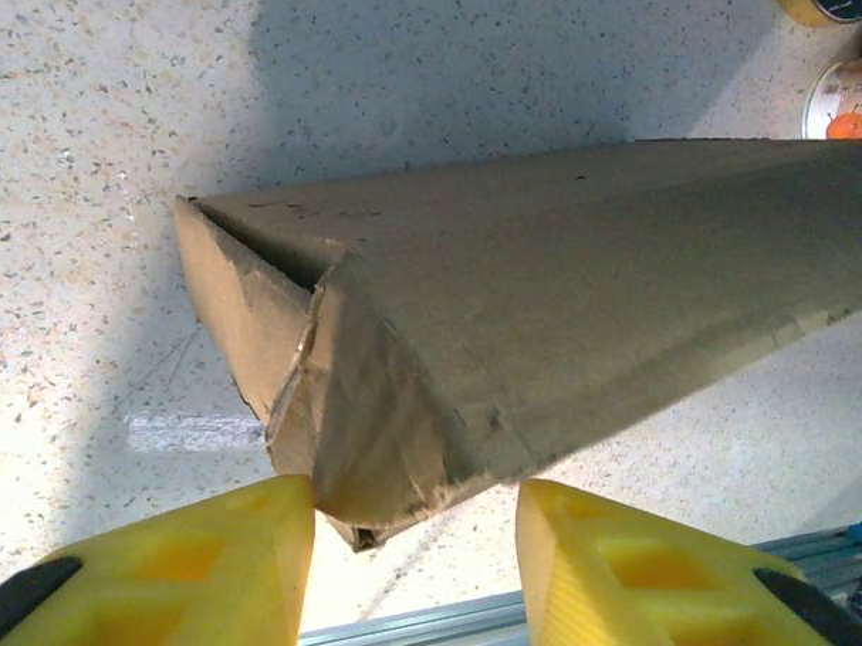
**Question:** left/right distance from the fingertips to the cardboard at <446, 389>
[m]
**Answer:** 0.004 m to the right or so.

**Question:** For the gripper to line up with the cardboard at <446, 389>, what vertical move in the end effector's frame is needed? [m]
**Answer:** Offset is 0.028 m up.

